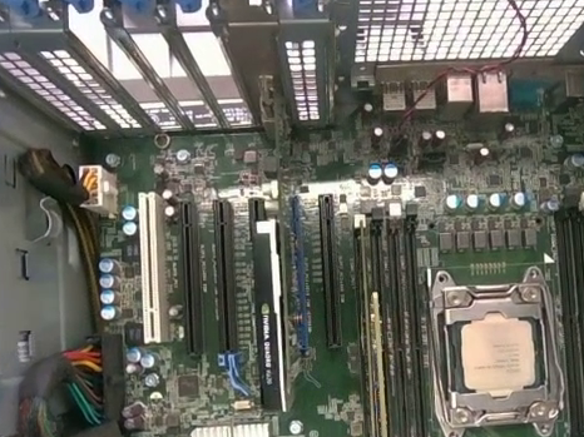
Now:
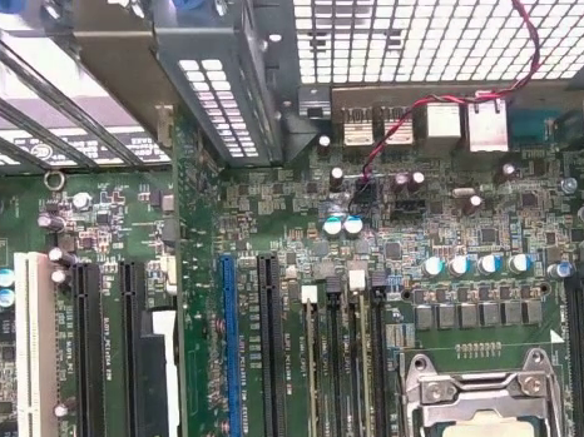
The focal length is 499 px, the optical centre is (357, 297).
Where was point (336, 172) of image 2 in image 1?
[378, 131]
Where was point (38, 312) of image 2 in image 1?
[156, 237]
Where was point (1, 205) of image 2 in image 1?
[122, 161]
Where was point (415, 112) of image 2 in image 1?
[437, 83]
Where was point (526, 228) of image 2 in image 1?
[524, 174]
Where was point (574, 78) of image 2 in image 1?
[557, 55]
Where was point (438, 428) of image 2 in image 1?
[457, 326]
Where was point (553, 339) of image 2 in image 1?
[546, 260]
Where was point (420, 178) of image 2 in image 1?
[441, 135]
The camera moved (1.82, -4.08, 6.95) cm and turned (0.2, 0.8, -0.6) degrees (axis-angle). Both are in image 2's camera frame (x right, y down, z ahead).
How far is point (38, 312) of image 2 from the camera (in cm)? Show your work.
In image 1: (156, 237)
Lens distortion: small
Corrected for the turn = (156, 237) rotated by (-0.2, -0.8, 0.6) degrees = (149, 236)
Parallax in x = 149 - 38 = 111 px
Pixels from centre = 149 - 357 = -208 px
Depth = (focal length * move right - pixels from centre * move ahead) / parallax = (499 * 1.82 - (-208) * 6.95) / 111 = (908.18 - (-1445.6)) / 111 = 2353.78 / 111 = 21.2 cm
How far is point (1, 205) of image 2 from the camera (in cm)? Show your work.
In image 1: (122, 161)
Lens distortion: small
Corrected for the turn = (122, 161) rotated by (-0.2, -0.8, 0.6) degrees = (115, 159)
Parallax in x = 115 - 1 = 114 px
Pixels from centre = 115 - 357 = -242 px
Depth = (focal length * move right - pixels from centre * move ahead) / parallax = (499 * 1.82 - (-242) * 6.95) / 114 = (908.18 - (-1681.9)) / 114 = 2590.08 / 114 = 22.7 cm
